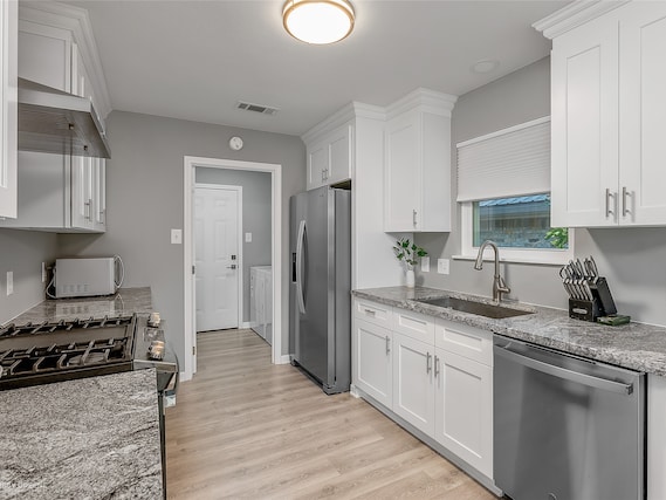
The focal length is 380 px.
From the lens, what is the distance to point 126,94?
2889 mm

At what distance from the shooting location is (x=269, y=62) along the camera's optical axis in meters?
2.39

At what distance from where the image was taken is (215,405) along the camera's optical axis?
294 centimetres

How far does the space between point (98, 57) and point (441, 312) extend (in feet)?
8.33

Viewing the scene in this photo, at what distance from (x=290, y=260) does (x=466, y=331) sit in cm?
224

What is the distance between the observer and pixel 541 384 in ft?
5.25

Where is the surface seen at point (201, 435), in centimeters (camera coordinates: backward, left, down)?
(-251, 86, 122)

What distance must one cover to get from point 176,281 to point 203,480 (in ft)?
6.15

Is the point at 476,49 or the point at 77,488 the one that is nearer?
the point at 77,488

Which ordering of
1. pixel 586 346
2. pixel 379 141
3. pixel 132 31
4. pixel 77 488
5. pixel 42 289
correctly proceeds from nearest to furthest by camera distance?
pixel 77 488 < pixel 586 346 < pixel 132 31 < pixel 42 289 < pixel 379 141

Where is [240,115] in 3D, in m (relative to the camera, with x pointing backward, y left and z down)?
(-3.36, 0.82, -1.19)

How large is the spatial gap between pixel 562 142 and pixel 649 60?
0.44 meters

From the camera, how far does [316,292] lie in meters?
3.36

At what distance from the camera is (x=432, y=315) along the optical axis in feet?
7.38

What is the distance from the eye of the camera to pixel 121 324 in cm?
186

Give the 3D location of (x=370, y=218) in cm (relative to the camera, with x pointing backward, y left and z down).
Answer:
(-323, -32, -27)

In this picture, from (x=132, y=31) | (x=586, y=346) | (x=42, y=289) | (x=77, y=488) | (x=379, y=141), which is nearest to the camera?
(x=77, y=488)

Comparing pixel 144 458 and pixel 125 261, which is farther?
pixel 125 261

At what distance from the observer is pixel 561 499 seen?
5.01 feet

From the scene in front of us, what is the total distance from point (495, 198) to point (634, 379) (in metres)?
1.57

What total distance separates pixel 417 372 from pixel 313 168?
231 centimetres

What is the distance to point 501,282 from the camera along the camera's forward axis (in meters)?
2.50

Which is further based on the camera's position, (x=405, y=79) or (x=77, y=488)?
(x=405, y=79)
